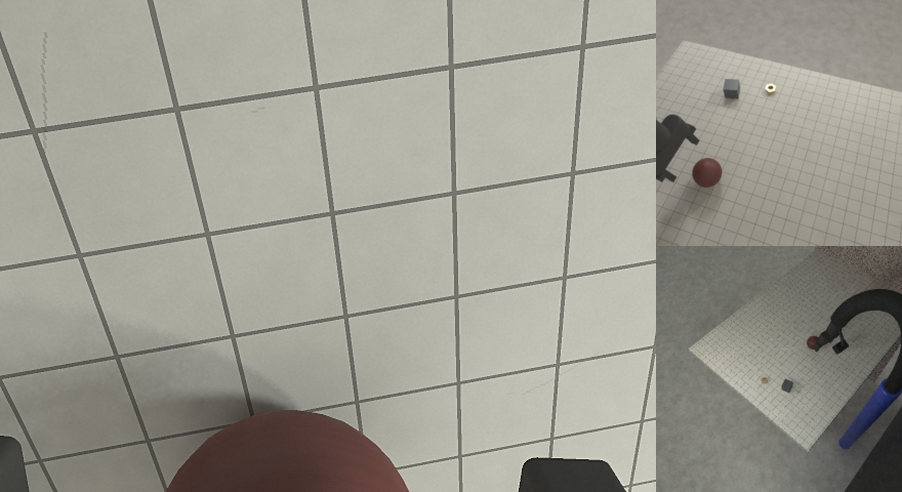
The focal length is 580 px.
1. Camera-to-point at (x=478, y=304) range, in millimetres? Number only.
153
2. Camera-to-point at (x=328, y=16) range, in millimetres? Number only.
116
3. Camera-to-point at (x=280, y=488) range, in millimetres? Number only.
116
